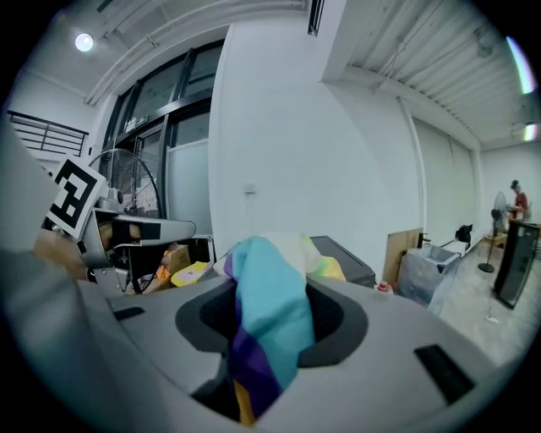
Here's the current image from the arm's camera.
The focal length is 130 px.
[request] please estimate depth for pixel <162, 186>
[reply] Approx. 138.9 centimetres.
[request] the depth at pixel <229, 213>?
[reply] Approx. 108.1 centimetres.
[request] Can you tell me whether pixel <347, 114> or pixel <191, 124> is closer to the camera?
[reply] Pixel <347, 114>.
[request] What's the camera's distance to pixel <183, 248>?
[reply] Approx. 119.2 centimetres.
[request] What's the camera depth reading for pixel <312, 126>?
[reply] Approx. 100.9 centimetres.
